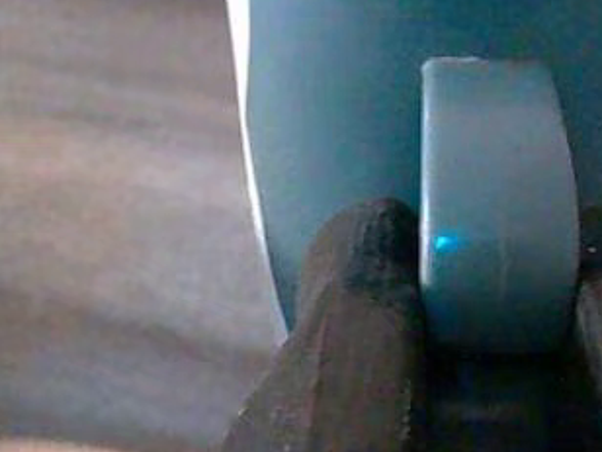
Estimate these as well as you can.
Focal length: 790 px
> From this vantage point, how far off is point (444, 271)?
71 millimetres
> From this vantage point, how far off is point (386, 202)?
93 millimetres
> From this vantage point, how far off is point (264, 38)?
114 millimetres
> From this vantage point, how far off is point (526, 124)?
79 millimetres
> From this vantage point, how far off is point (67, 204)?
246 millimetres
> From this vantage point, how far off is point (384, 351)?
66 millimetres
